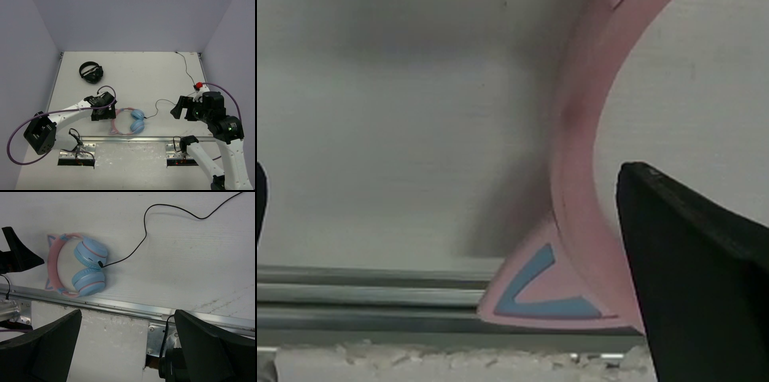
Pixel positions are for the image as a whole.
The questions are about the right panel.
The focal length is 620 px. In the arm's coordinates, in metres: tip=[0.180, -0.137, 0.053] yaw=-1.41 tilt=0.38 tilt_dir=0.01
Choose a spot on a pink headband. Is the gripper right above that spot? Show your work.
Pink headband: pixel (578, 115)
Spot straight below the gripper: (435, 76)
Offset right in the image ≈ 0.040 m
Offset up in the image ≈ 0.002 m
Image right, in the arm's axes = (cos(yaw), sin(yaw)) = (cos(-1.41), sin(-1.41)) = (0.160, -0.987)
Image up, in the arm's axes = (-sin(yaw), cos(yaw)) = (0.987, 0.160)
Move = offset right * image right + offset up * image up = 0.040 * (0.160, -0.987) + 0.002 * (0.987, 0.160) = (0.008, -0.039) m
New position = tip + move = (0.180, -0.137) + (0.008, -0.039) = (0.188, -0.176) m
Distance to move = sqrt(0.008^2 + (-0.039)^2) = 0.040 m
Lined up (within 0.02 m)? 0.040 >= 0.02, so no
